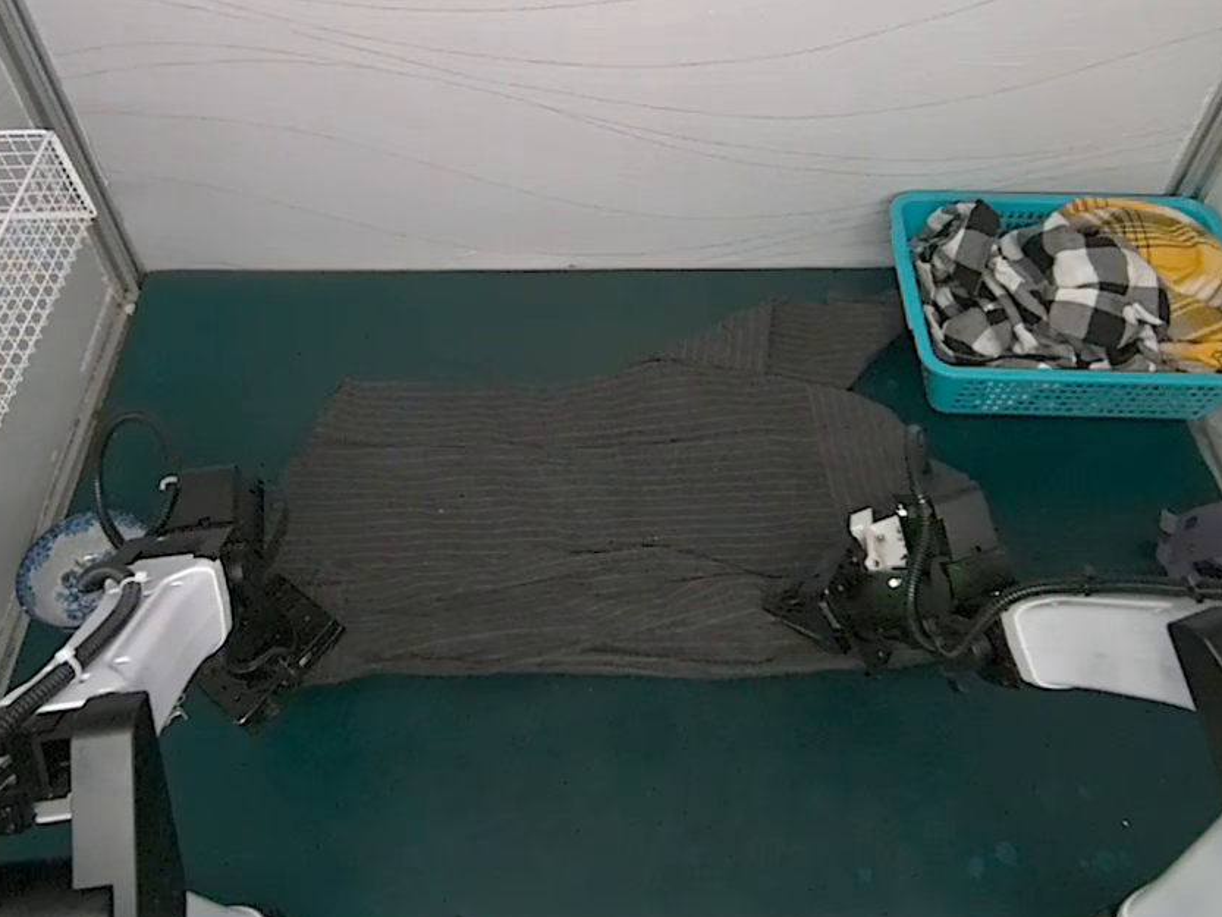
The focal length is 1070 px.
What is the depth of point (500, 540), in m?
1.010
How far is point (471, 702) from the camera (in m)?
0.927
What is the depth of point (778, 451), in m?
1.075
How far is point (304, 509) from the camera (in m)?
1.037
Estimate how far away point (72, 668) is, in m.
0.491
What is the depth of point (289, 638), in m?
0.807
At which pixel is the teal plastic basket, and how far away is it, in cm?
(966, 386), 105.7 cm
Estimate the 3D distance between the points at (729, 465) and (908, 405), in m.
0.204
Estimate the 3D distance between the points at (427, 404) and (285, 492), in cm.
16.7
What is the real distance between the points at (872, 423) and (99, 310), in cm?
87.7
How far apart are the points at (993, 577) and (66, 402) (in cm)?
97.2
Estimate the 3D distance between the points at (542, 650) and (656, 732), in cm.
12.0
